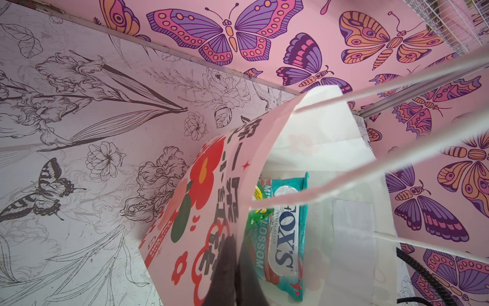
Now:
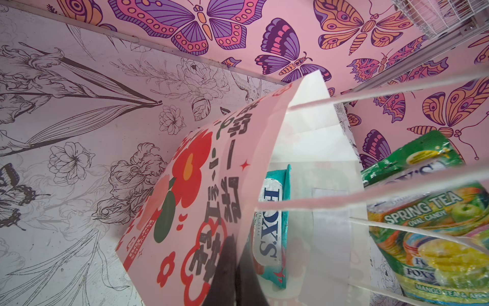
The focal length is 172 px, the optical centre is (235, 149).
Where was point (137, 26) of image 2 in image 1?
[169, 37]
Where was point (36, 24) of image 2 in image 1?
[84, 34]
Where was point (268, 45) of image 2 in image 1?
[290, 57]
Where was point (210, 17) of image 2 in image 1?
[237, 31]
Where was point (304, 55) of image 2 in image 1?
[326, 68]
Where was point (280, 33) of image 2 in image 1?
[304, 47]
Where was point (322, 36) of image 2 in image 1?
[346, 51]
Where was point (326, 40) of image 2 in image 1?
[349, 55]
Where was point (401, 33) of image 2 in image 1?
[429, 50]
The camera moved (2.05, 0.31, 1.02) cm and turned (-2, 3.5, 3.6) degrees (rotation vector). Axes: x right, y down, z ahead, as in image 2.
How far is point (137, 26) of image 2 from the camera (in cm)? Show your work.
Same point in image 1: (169, 37)
Lens distortion: small, but non-square pixels can throw off triangulation
Depth: about 38.7 cm
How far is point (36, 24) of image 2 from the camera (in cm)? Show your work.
Same point in image 1: (84, 34)
Lens distortion: small, but non-square pixels can throw off triangulation
Depth: about 30.5 cm
